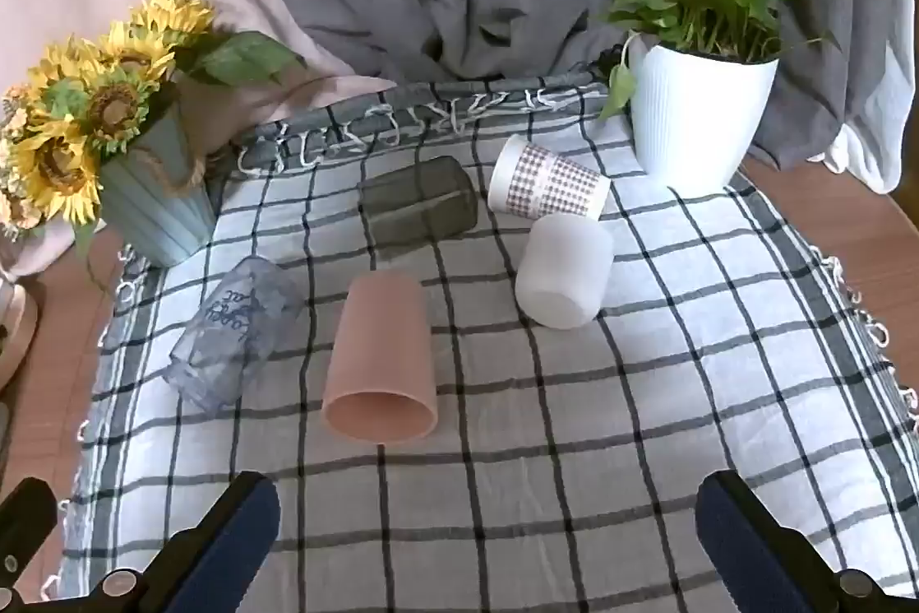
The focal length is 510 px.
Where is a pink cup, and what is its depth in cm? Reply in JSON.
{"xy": [366, 408], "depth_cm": 34.1}
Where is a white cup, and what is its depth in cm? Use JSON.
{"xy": [562, 274], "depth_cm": 34.5}
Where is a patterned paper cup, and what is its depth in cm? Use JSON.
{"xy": [535, 181], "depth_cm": 40.8}
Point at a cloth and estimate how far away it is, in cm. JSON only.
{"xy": [503, 590], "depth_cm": 27.8}
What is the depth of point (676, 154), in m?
0.432
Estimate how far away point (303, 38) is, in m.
0.512
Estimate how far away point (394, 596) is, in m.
0.281
